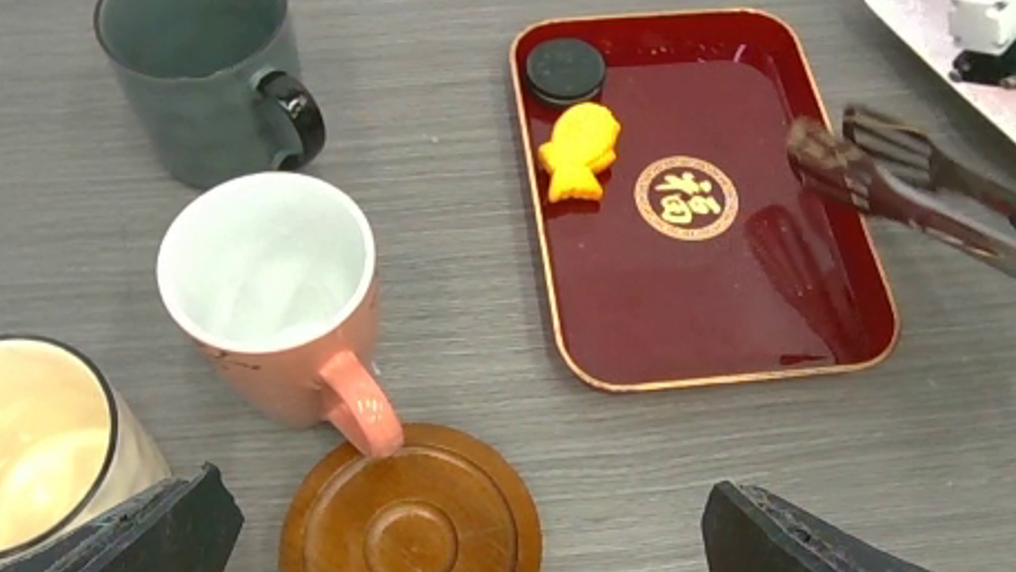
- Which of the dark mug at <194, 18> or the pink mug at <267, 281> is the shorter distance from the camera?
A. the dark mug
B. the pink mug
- B
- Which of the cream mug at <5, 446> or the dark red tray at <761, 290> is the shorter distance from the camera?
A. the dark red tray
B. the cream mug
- B
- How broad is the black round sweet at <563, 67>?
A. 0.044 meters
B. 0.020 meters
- A
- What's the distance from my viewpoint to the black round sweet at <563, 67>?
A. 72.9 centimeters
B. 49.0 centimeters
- B
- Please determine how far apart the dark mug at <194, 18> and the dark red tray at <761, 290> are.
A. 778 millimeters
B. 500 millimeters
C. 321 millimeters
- C
